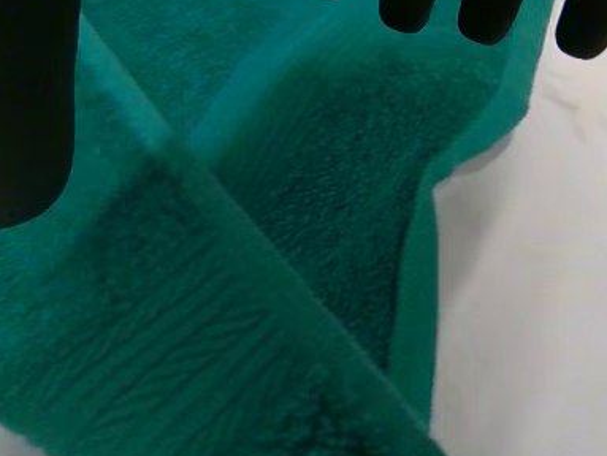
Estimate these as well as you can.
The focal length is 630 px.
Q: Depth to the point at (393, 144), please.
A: 22.4 centimetres
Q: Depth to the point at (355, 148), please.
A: 21.9 centimetres
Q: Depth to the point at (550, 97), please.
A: 27.3 centimetres
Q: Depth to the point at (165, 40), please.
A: 22.2 centimetres
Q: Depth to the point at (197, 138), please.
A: 20.3 centimetres
